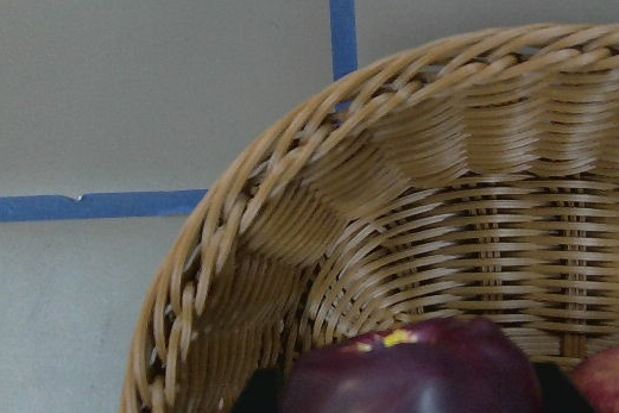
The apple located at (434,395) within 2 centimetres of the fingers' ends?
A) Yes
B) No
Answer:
B) No
